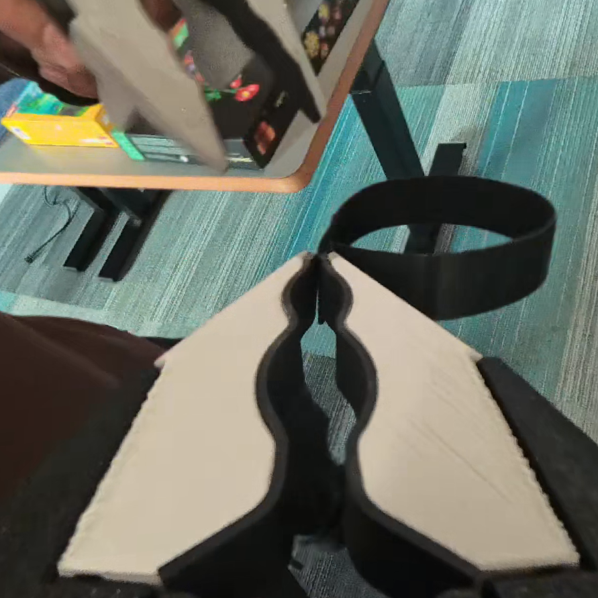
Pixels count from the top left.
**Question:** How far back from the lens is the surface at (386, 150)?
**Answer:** Close to 111.5 cm.

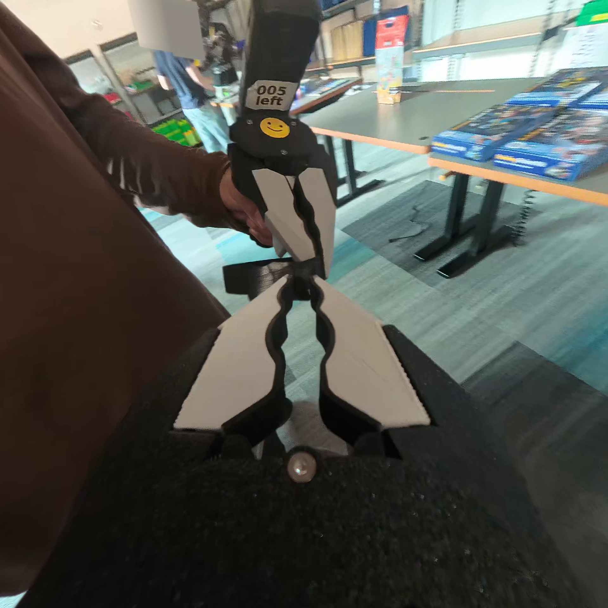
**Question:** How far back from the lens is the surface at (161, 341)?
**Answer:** Close to 28.3 cm.

